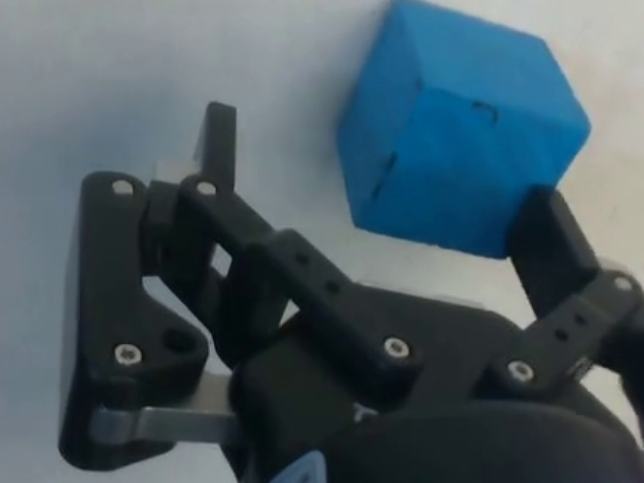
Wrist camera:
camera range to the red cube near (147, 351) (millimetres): not in view
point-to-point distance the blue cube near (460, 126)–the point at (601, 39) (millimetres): 77
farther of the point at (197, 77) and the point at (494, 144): point at (197, 77)
